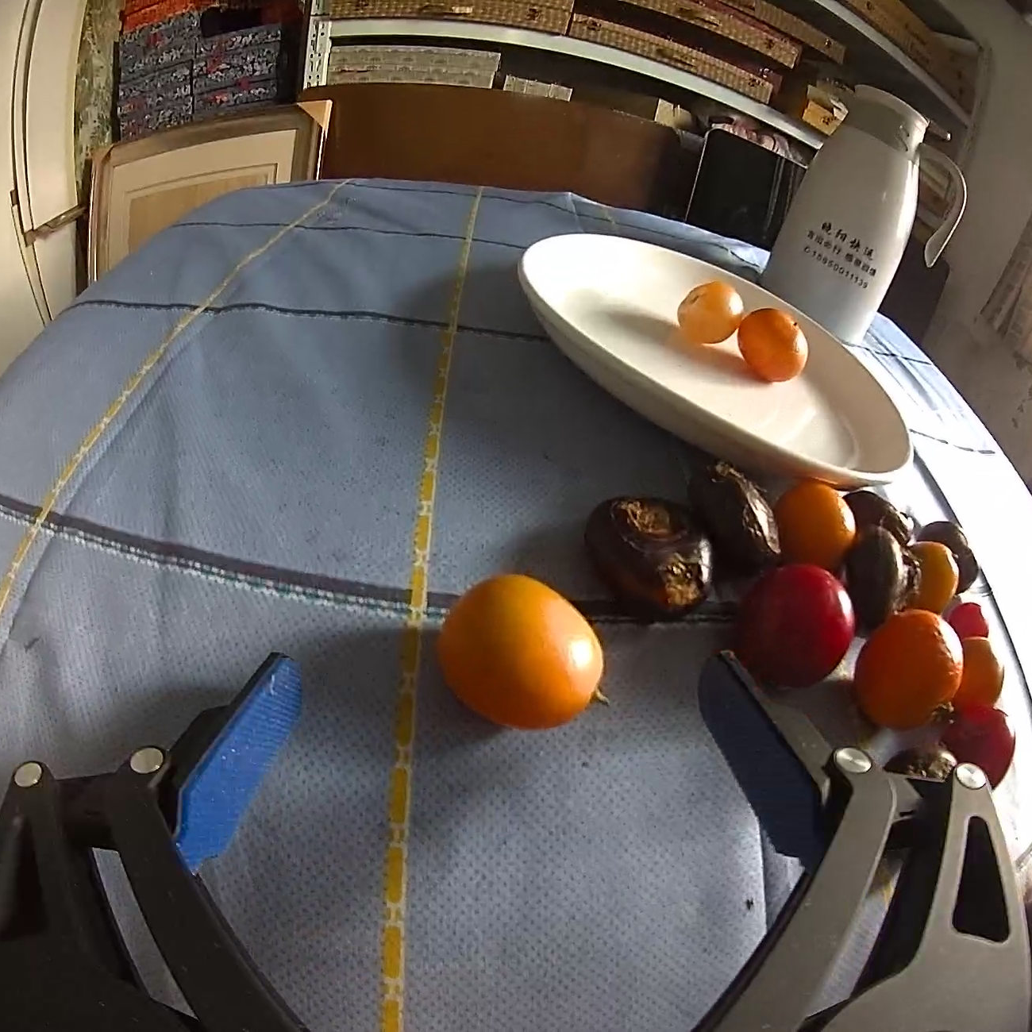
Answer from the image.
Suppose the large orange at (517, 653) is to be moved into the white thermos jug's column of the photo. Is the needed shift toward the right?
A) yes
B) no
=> A)
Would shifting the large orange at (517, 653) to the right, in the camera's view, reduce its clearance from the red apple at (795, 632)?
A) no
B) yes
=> B)
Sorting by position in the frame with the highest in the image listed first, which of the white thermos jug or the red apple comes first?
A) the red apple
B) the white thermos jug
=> B)
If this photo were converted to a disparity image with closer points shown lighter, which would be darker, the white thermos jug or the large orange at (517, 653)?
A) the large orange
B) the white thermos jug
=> B)
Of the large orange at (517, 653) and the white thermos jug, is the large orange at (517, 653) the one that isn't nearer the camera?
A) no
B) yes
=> A)
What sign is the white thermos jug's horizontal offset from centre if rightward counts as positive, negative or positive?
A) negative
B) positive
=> B)
